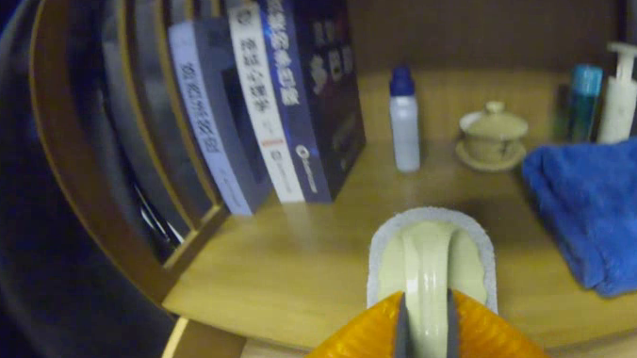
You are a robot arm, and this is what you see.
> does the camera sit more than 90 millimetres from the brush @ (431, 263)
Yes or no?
Yes.
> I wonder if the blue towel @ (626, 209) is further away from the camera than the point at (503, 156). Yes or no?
No.
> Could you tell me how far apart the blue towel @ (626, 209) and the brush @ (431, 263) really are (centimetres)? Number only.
17.1
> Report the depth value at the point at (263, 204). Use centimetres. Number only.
37.2
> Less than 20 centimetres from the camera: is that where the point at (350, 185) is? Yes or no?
No.
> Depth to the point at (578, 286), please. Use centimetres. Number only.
15.5
